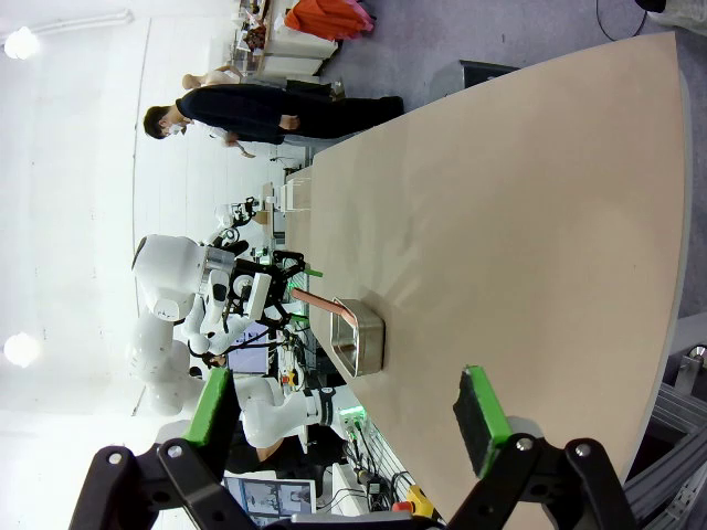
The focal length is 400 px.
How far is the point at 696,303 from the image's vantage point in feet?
2.863

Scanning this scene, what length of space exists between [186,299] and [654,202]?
69.1cm

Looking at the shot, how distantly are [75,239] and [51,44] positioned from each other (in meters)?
2.665

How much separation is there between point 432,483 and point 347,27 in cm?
333.2

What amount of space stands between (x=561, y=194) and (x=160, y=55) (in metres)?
5.337

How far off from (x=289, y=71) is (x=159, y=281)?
4464 millimetres

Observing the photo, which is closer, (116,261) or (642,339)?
(642,339)

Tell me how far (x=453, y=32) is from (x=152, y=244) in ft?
6.618

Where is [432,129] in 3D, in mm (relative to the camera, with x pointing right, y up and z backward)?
(111, 204, -546)

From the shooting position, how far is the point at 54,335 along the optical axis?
4138 mm

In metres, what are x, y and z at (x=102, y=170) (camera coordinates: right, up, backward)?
(-3.112, 1.236, -4.116)

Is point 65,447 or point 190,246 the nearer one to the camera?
point 190,246

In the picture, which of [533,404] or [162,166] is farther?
[162,166]

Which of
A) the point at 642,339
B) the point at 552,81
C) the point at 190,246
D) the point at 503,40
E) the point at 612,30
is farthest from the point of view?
the point at 503,40

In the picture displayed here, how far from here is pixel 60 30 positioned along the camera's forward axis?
3.429m

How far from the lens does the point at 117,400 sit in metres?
4.562

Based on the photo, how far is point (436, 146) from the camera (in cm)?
53.9

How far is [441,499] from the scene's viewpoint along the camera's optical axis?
524 millimetres

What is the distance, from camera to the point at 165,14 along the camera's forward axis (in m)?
4.011

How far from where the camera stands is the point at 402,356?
0.663 meters

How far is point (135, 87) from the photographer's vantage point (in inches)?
160.73

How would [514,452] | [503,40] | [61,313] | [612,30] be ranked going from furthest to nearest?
[61,313], [503,40], [612,30], [514,452]

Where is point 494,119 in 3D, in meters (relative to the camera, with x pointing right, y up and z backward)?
(0.156, 0.171, -0.411)
